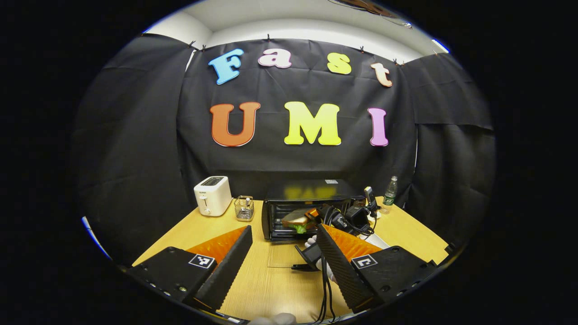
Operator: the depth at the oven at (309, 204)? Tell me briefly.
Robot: Roughly 40 centimetres from the viewpoint.
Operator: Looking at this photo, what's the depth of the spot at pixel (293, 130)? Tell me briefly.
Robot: Roughly 79 centimetres from the viewpoint.
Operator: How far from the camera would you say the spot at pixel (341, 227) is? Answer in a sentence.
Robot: It's 27 centimetres away.
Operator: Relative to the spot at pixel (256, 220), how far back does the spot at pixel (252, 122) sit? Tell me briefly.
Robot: by 21 centimetres
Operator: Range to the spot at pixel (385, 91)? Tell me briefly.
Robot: 73 centimetres.
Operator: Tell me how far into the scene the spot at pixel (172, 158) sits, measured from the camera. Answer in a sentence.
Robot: I'd say 70 centimetres.
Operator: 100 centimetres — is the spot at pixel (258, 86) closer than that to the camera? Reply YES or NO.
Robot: YES.
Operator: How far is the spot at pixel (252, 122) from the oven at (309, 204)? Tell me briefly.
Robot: 61 centimetres
